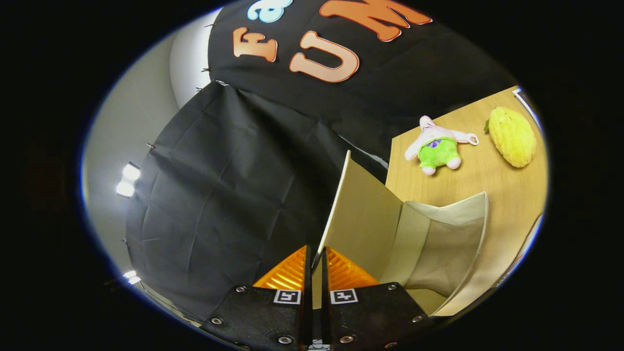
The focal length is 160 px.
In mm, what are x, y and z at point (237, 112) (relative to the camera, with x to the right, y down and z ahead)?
(-527, -530, 878)

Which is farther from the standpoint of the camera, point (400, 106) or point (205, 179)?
point (205, 179)

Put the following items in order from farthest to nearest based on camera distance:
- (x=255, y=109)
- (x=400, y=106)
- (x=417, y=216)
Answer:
(x=255, y=109), (x=400, y=106), (x=417, y=216)

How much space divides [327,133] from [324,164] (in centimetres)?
25.1

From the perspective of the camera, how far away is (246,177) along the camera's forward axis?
2.765 feet

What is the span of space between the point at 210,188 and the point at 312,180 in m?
0.609

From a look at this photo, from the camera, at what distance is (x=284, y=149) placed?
0.949 metres

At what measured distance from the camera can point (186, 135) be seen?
29.22 inches

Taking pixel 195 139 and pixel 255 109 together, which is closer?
pixel 195 139

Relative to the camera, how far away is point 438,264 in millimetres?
281

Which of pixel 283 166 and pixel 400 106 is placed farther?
pixel 283 166

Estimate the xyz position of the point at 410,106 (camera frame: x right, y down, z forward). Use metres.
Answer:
(0.474, -0.436, 0.622)

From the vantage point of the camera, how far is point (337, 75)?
0.625 meters

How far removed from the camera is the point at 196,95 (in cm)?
78.9

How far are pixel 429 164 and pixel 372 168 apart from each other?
777mm

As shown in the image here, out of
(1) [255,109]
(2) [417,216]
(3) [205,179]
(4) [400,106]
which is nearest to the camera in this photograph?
(2) [417,216]

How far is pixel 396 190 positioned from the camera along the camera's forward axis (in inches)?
24.41

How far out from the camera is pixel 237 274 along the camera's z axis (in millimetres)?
687

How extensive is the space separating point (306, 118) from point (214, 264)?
1.218m

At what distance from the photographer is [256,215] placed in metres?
0.815

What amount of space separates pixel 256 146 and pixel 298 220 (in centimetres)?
56.0

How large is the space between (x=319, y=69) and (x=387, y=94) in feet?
1.217

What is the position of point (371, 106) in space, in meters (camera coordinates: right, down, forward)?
(0.301, -0.478, 0.753)
